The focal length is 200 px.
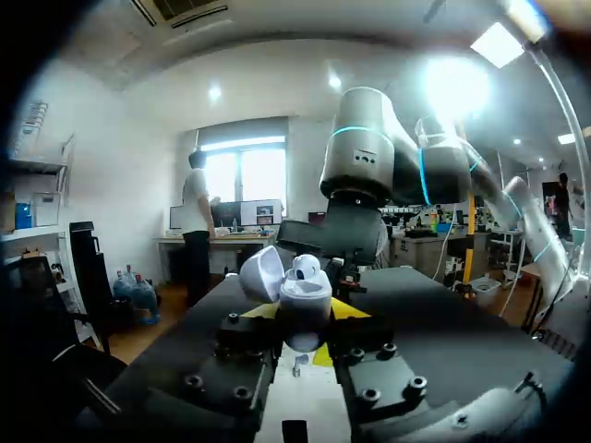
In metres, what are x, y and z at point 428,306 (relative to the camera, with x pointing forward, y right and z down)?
(0.345, 0.278, 0.182)

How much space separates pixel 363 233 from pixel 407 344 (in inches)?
8.50

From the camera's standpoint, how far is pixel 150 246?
2033 mm

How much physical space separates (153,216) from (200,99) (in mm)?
1743

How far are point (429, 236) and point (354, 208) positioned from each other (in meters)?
1.613

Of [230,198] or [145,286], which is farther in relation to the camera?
[230,198]

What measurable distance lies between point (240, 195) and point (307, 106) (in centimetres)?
169.9

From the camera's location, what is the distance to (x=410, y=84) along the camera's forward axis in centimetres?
179.1

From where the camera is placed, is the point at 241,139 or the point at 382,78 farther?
the point at 241,139

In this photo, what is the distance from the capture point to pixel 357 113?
8.91 inches

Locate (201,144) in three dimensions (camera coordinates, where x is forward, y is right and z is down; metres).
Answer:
(2.790, -1.753, -1.395)

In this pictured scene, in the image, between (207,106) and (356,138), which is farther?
(207,106)

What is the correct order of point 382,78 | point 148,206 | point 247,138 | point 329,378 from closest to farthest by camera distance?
1. point 329,378
2. point 382,78
3. point 148,206
4. point 247,138

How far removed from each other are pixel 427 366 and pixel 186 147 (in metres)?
3.702

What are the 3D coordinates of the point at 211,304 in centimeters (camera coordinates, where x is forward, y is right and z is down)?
(42.1, -23.2, 19.7)

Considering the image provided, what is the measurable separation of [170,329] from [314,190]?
266.7cm

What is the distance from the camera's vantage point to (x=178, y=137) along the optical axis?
8.428ft

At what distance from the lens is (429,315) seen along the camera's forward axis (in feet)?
1.016

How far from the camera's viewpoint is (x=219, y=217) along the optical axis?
243.4cm

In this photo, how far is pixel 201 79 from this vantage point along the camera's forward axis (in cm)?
157.5

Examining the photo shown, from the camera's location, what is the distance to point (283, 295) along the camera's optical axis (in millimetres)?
87

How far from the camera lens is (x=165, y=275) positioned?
2.291 meters

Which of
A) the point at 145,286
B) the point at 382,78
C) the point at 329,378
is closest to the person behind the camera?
the point at 329,378
